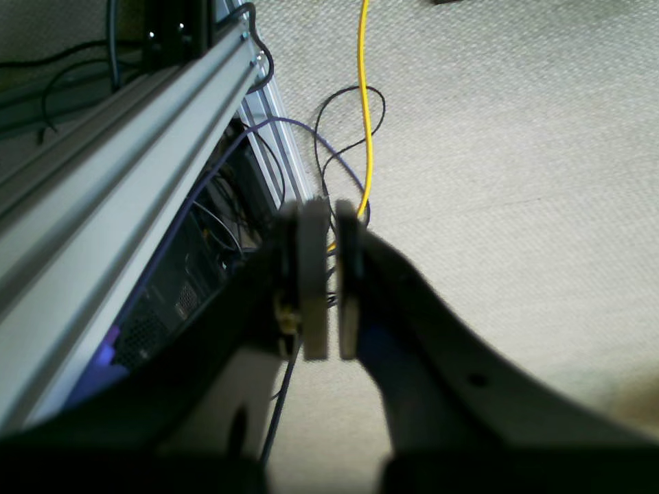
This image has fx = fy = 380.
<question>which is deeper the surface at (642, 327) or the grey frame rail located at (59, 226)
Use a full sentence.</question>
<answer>Between the surface at (642, 327) and the grey frame rail located at (59, 226), the one lying at greater depth is the surface at (642, 327).</answer>
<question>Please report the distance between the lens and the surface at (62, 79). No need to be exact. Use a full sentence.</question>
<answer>The surface at (62, 79) has a depth from the camera of 0.57m.</answer>
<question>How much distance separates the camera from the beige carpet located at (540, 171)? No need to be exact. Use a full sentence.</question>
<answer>In this image, the depth of the beige carpet located at (540, 171) is roughly 0.67m.</answer>
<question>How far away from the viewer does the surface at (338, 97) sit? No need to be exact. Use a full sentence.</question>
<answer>The distance between the camera and the surface at (338, 97) comes out to 0.61m.</answer>
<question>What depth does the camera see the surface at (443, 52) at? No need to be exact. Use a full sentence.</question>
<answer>Measured from the camera, the surface at (443, 52) is 0.56m away.</answer>
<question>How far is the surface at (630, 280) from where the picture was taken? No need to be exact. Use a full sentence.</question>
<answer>The camera is separated from the surface at (630, 280) by 0.82m.</answer>
